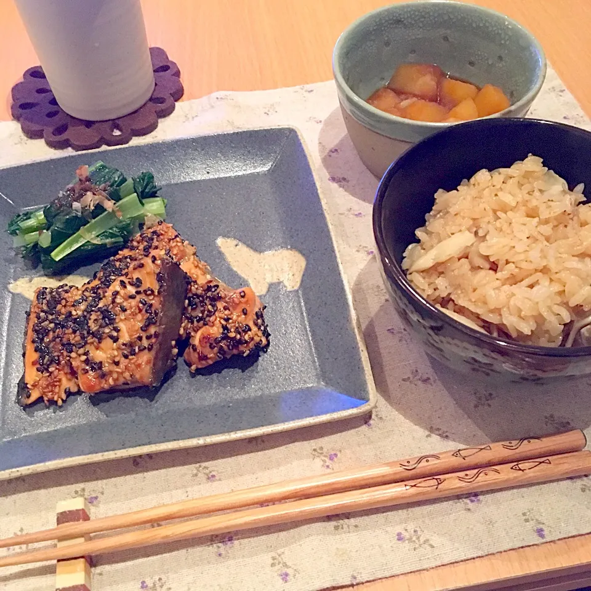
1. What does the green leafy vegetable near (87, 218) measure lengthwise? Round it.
8 centimeters
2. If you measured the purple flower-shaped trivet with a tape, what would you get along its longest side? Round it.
10 centimeters
